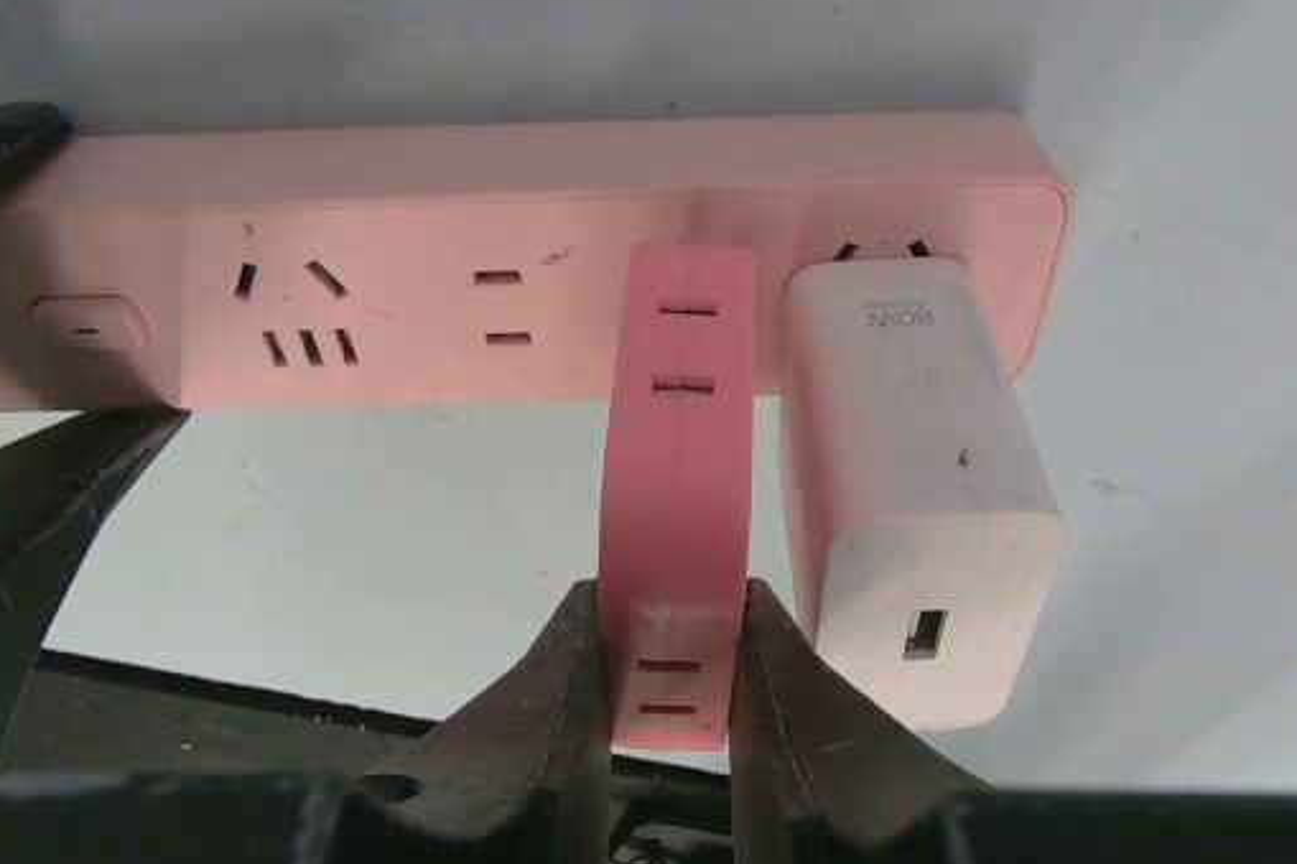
Which side of the photo, bottom or top, should a crop start from so that the charger disappears before the pink power strip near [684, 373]?
(A) bottom (B) top
(A)
If you covered the half of the photo that does show the charger, which half would stay visible, left or right?
(A) left (B) right
(A)
In the camera image, which way should you not move to go from the pink power strip toward the charger, left or right?
(A) right (B) left
(B)
If a scanner read this picture from top to bottom, which of the pink power strip or the charger would get scanned first?
(A) the pink power strip (B) the charger
(A)
